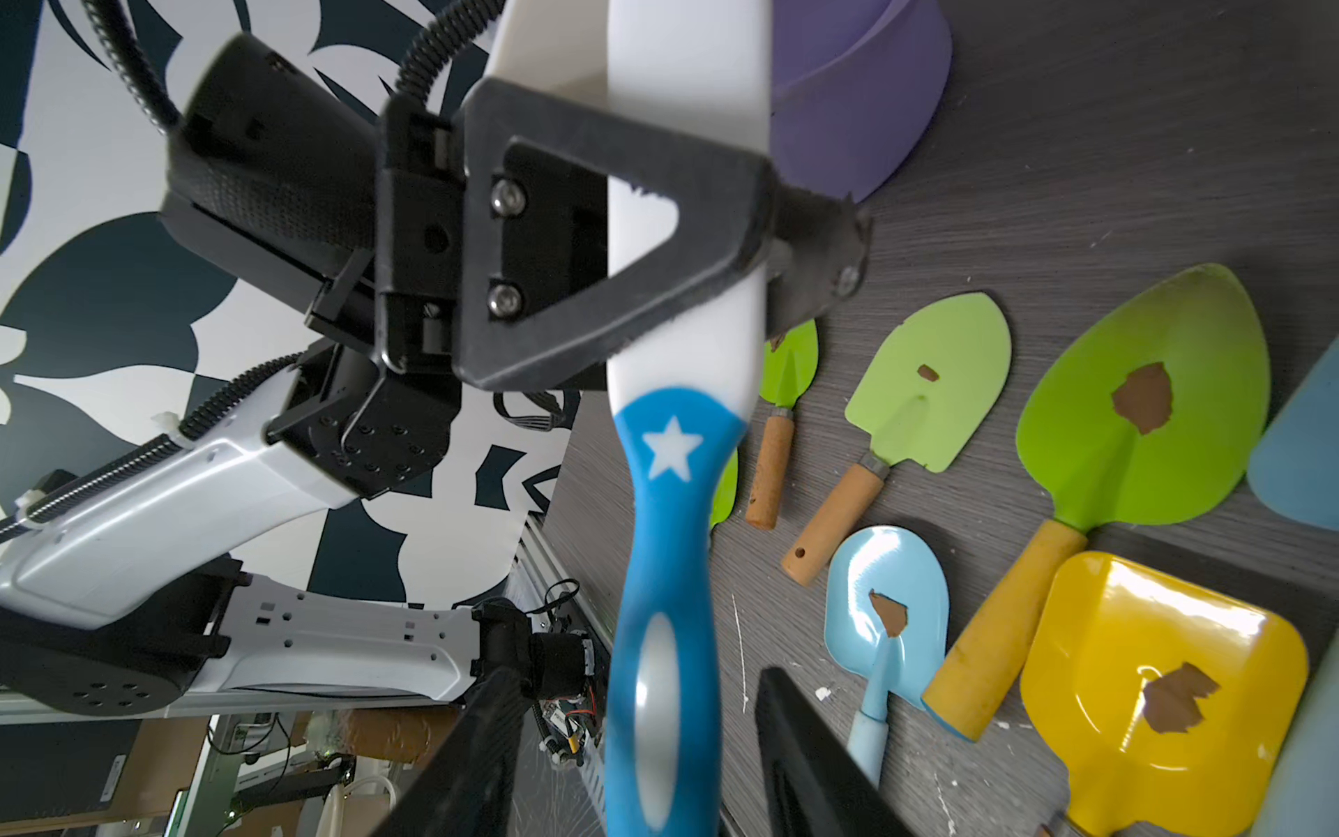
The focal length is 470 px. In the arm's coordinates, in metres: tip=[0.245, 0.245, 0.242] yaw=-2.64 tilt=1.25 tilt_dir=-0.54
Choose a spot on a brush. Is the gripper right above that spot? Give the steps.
Brush: pixel (690, 352)
Going straight down, the gripper lands at: (1073, 697)
Offset right in the picture ≈ 0.034 m, after correcting for the viewing angle (in raw pixels, the point is left of the landing spot)
Offset up in the picture ≈ 0.052 m
Picture right, in the arm's axes = (cos(yaw), sin(yaw)) = (cos(-2.64), sin(-2.64)) = (-0.877, -0.481)
Picture up, in the arm's axes = (-sin(yaw), cos(yaw)) = (0.481, -0.877)
Move = offset right × picture right + offset up × picture up = 0.034 × (-0.877, -0.481) + 0.052 × (0.481, -0.877) = (-0.005, -0.062) m
Goal = tip + move = (0.245, 0.245) + (-0.005, -0.062) = (0.240, 0.183) m
Length of the move = √((-0.005)² + (-0.062)²) = 0.062 m
Lined up (within 0.02 m)? 0.062 ≥ 0.02, so no
